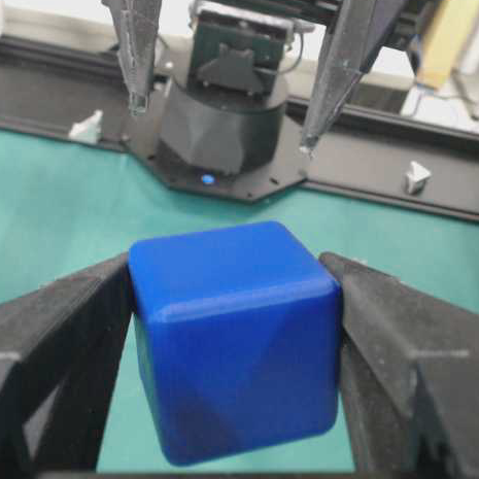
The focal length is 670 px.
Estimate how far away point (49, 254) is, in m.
0.564
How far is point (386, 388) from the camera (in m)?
0.100
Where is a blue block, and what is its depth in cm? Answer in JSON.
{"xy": [239, 313], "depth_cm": 12.6}
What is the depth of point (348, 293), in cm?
12.3
